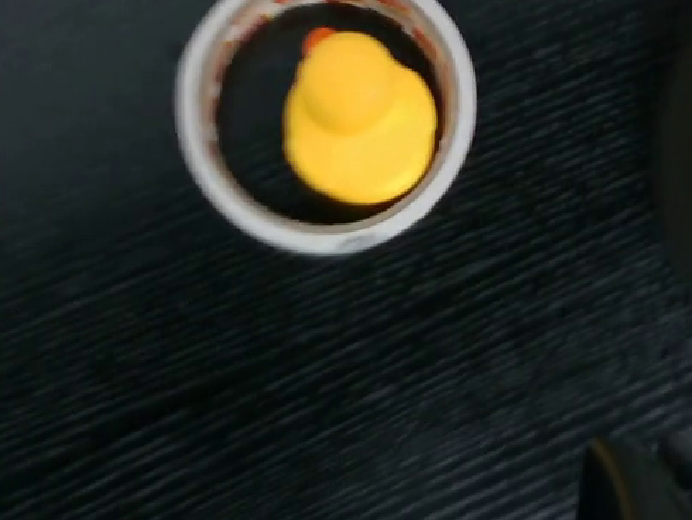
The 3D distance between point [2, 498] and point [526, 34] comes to 25.3 centimeters.
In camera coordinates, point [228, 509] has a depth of 29.2 centimeters.
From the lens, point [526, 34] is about 32.7 centimeters away.
